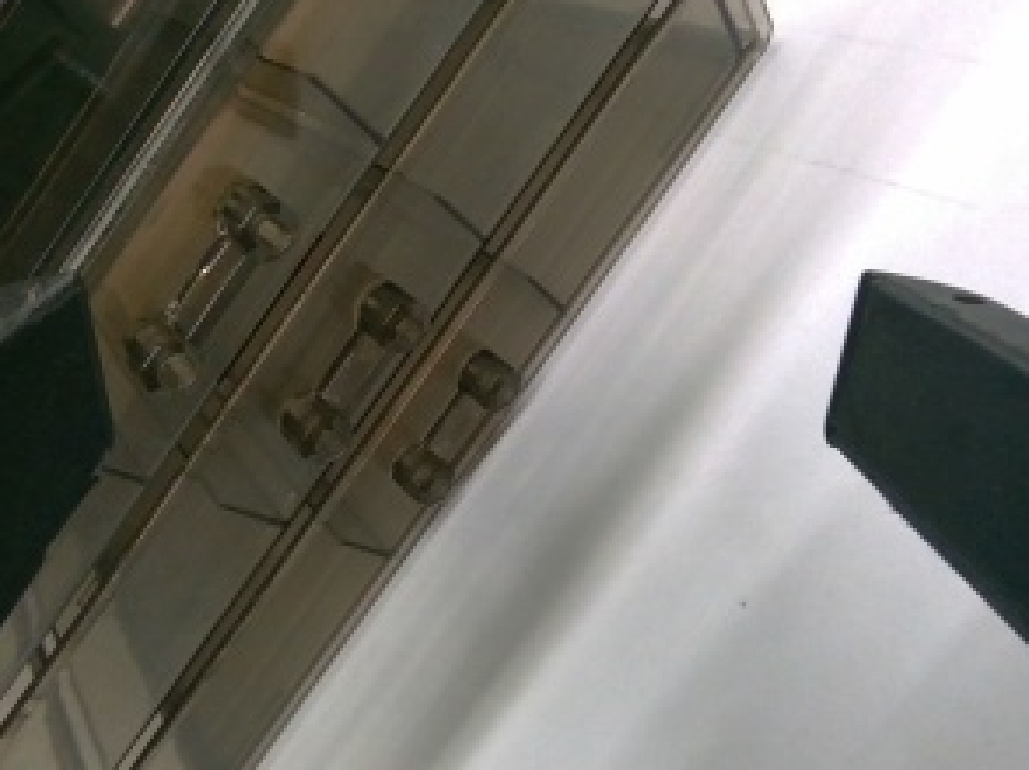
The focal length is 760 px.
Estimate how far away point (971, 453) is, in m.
0.071
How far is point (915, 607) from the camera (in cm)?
12.3
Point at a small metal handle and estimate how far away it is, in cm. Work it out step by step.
Position in the image: (320, 414)
Opposite edges: (299, 453), (404, 296)
Apparent size = √((404 − 299)² + (453 − 296)²) = 189 px
Real size ≈ 3.5 cm
Depth = focal length × real size / apparent size = 760 × 3.5 / 189 = 14.1 cm
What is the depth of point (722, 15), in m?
0.164
